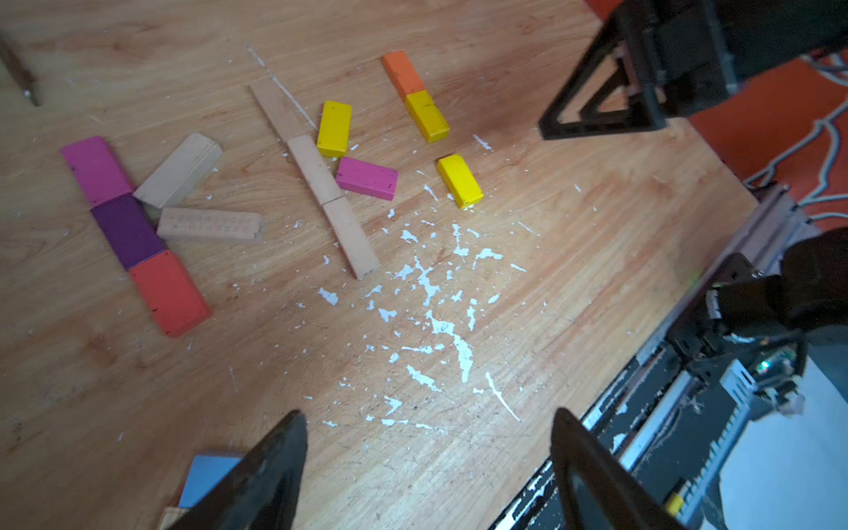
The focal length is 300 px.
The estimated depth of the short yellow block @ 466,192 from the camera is 33 centimetres.
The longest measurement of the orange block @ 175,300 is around 6 centimetres.
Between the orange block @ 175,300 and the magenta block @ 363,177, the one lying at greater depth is the magenta block.
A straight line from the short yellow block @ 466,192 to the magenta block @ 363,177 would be 11 centimetres long.
